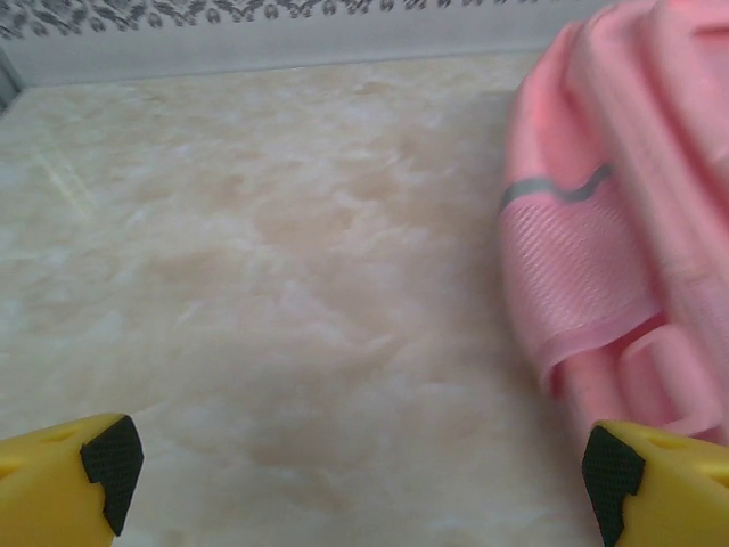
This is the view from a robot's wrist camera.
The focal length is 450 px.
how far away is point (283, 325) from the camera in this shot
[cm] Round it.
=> 26 cm
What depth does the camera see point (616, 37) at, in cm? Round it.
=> 22 cm
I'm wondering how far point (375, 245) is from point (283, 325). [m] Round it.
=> 0.08 m
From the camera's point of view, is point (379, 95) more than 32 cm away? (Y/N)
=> Y
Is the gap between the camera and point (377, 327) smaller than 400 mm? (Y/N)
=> Y
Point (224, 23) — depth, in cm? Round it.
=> 46 cm
